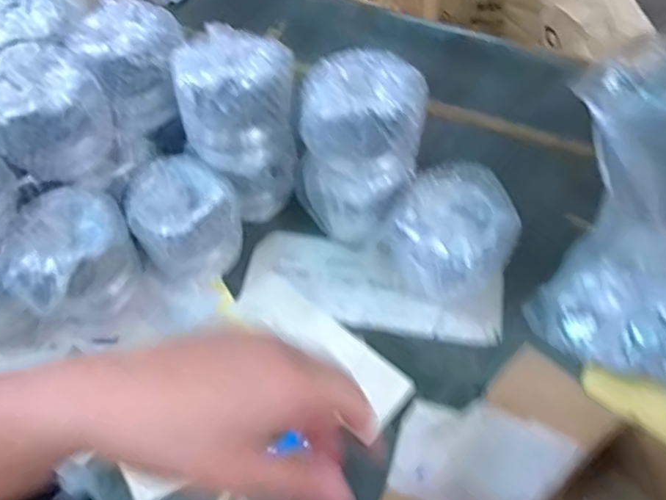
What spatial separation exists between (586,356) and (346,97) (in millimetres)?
362

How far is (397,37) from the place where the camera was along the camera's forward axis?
924mm

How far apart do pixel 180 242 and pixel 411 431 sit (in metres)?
0.30

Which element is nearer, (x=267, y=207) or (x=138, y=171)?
(x=138, y=171)

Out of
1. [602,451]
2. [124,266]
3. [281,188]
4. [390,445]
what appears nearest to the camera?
[602,451]

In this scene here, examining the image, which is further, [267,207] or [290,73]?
[267,207]

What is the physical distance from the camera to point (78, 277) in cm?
58.9

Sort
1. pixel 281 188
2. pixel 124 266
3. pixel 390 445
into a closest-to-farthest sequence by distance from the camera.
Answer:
pixel 390 445, pixel 124 266, pixel 281 188

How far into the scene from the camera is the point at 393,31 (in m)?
0.93

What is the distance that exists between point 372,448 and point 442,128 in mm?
437

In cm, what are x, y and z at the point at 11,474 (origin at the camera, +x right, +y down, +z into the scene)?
(-14.3, 9.9, 27.3)

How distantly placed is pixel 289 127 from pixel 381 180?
12.0 centimetres

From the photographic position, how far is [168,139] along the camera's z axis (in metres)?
0.69

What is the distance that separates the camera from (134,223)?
2.068ft

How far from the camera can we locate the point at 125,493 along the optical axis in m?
0.56

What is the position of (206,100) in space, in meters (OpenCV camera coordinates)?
(-0.123, -0.146, 0.562)

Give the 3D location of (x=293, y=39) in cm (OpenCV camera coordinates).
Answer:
(-6.7, -35.1, 95.2)

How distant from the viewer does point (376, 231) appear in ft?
2.15

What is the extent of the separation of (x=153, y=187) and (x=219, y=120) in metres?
0.12

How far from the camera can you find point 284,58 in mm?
599

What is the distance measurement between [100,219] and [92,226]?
0.01 meters

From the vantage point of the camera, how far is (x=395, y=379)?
2.026 ft
